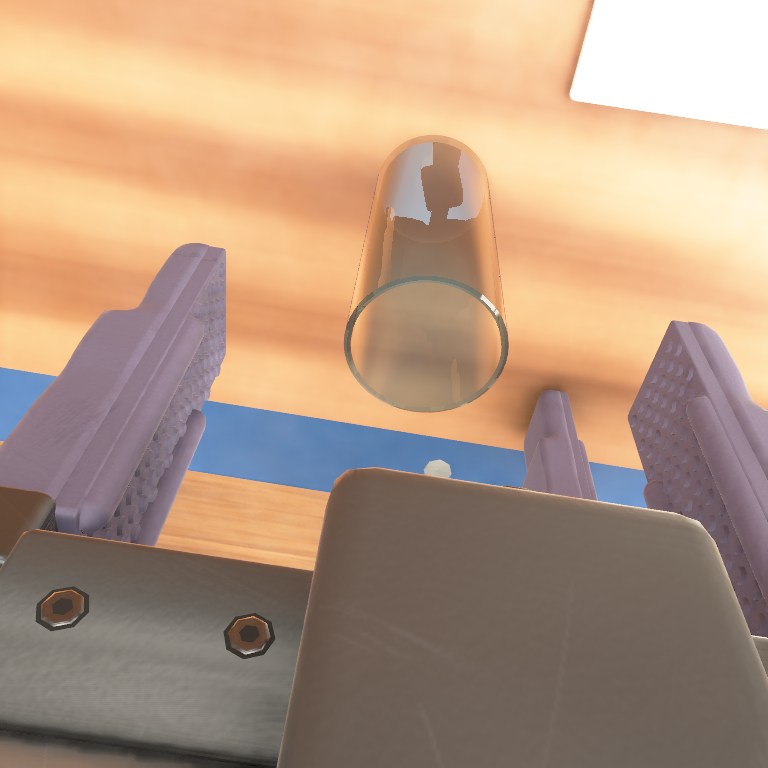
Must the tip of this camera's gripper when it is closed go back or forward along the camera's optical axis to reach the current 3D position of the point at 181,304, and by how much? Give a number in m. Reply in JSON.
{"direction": "back", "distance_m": 0.029}

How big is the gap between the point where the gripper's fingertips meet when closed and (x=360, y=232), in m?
0.091

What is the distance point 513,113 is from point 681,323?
0.310 ft

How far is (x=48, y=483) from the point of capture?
0.296 feet

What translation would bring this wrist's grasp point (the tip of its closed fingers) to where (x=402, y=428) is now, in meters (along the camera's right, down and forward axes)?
(-0.005, 0.029, 0.129)

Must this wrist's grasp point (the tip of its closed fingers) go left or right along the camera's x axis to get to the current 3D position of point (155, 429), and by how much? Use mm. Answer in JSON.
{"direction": "left", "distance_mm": 47}

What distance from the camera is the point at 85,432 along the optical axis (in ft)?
0.322

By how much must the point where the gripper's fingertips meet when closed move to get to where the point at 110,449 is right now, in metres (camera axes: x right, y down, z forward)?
(-0.050, 0.020, -0.060)

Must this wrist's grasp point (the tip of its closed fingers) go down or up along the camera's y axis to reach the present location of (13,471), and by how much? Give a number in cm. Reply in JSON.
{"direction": "down", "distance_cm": 2.2}

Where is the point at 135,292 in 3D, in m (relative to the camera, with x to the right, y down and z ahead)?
(-0.091, -0.033, 0.257)

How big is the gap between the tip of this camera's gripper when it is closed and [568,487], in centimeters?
9.1

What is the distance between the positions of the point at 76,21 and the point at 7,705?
0.666 ft

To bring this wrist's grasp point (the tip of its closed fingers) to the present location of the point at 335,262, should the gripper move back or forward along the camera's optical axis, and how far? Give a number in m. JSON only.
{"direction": "forward", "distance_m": 0.086}

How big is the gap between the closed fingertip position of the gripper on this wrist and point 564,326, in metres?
0.109

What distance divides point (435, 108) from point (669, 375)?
4.40 inches

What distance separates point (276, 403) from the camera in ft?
0.931

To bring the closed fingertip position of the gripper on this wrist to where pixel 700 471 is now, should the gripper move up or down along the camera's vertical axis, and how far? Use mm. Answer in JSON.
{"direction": "down", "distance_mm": 26}

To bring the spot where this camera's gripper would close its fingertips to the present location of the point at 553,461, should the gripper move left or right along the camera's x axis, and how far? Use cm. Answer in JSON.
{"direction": "right", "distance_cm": 4.4}

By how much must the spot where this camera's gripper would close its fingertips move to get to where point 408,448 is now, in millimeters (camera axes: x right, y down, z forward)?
(-2, 37, 136)

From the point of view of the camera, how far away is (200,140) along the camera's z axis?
22.1 centimetres
